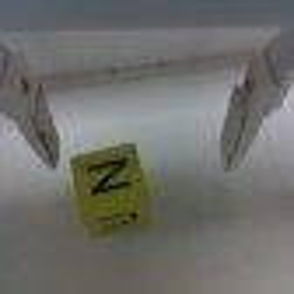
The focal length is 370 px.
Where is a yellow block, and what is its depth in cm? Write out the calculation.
Pixel: (113, 190)
Edge pixels: (79, 197), (144, 181)
Apparent span = sqrt((144 - 79)**2 + (197 - 181)**2) = 67 px
Physical span ~ 3.2 cm
Depth = focal length * physical span / apparent span = 370 * 3.2 / 67 = 17.7 cm
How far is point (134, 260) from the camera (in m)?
0.196
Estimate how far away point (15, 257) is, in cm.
19.9
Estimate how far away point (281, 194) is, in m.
0.212
